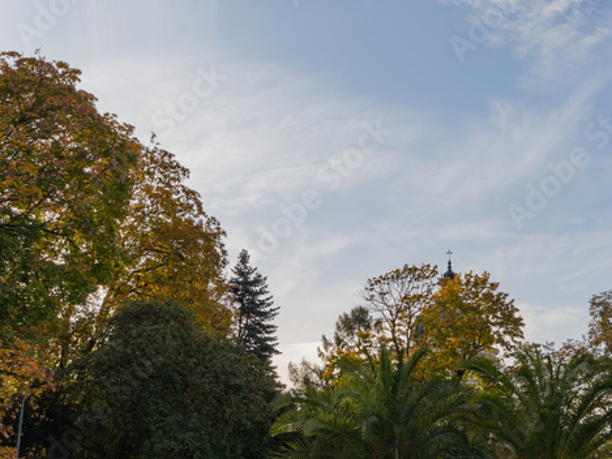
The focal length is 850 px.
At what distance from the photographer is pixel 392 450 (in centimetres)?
1733

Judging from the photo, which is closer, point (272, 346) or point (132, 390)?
point (132, 390)

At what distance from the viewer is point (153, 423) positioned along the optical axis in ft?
81.1

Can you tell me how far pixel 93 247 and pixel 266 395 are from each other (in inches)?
520

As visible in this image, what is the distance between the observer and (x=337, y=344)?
38.8m

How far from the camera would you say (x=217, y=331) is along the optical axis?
3029 cm

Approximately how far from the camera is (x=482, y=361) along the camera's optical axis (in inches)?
676

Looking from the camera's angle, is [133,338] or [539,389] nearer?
[539,389]

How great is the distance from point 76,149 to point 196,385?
37.7 feet

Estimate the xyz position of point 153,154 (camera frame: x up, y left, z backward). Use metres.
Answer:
(2.24, 4.42, -25.97)

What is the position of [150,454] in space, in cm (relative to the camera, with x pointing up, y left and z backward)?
(-618, 417, -2464)

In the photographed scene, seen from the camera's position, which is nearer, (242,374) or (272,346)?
(242,374)

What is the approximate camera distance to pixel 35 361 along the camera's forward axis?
15.2 m

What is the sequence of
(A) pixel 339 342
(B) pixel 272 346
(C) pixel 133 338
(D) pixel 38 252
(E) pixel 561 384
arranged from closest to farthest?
(D) pixel 38 252, (E) pixel 561 384, (C) pixel 133 338, (A) pixel 339 342, (B) pixel 272 346

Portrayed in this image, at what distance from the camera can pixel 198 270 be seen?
89.3ft

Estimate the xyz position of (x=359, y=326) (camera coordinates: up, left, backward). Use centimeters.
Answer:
(-584, -330, -5150)

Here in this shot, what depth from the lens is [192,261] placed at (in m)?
27.1

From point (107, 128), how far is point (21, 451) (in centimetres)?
1920

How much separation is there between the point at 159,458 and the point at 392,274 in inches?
479

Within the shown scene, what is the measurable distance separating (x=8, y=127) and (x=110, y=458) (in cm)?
1507

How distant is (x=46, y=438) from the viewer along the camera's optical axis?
30953 millimetres

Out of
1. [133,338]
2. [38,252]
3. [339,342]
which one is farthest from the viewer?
[339,342]

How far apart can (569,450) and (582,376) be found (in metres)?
1.53
